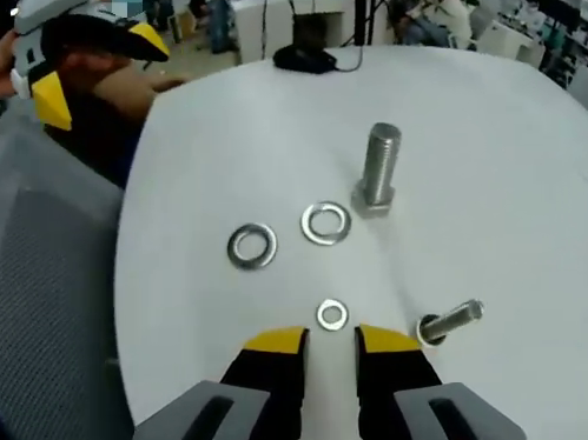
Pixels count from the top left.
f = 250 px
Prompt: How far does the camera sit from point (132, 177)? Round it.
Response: About 10 inches.

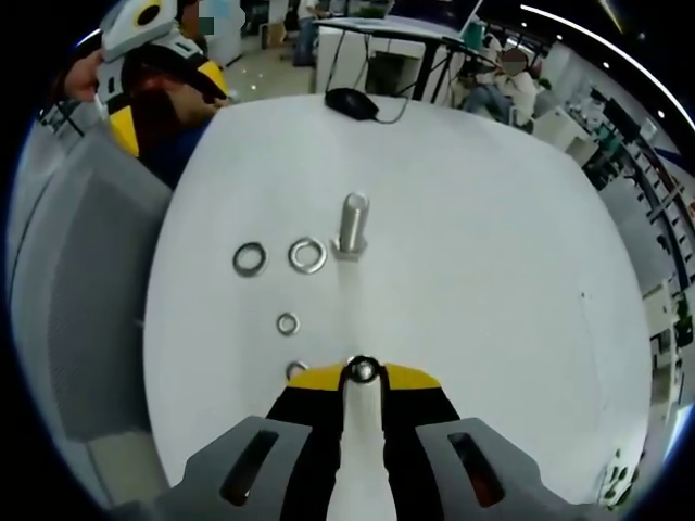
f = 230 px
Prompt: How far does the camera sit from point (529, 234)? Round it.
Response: About 10 inches.

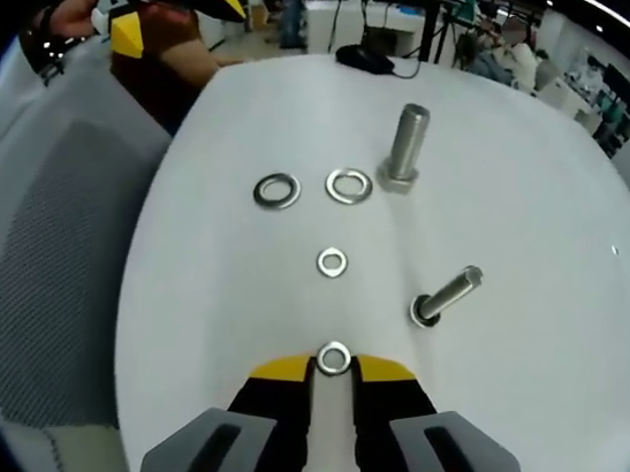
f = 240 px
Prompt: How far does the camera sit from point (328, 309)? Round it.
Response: About 5 inches.

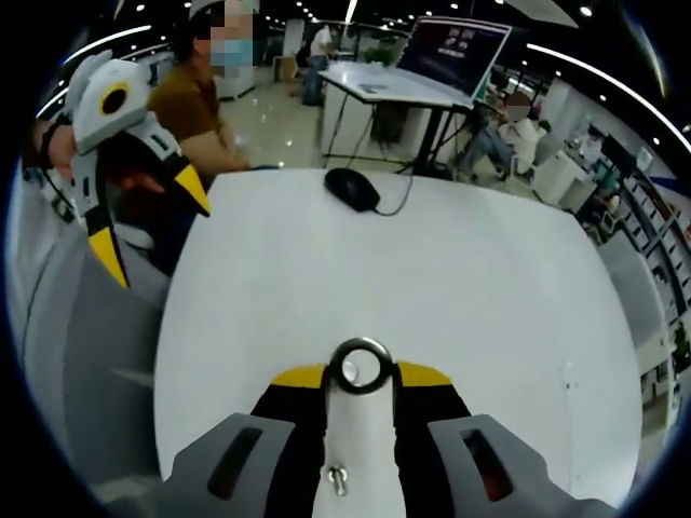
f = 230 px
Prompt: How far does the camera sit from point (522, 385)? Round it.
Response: About 9 inches.

